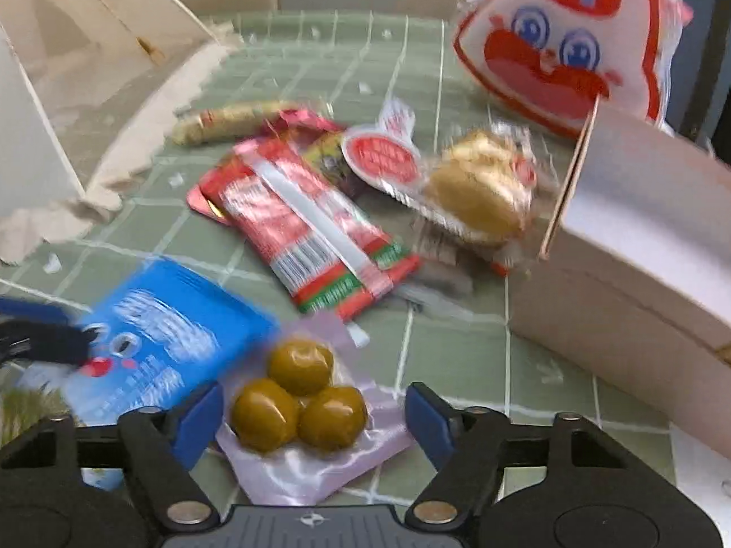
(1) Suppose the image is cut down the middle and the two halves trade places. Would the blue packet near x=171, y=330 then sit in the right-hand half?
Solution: yes
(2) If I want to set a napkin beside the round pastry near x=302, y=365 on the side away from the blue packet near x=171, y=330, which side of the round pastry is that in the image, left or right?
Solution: right
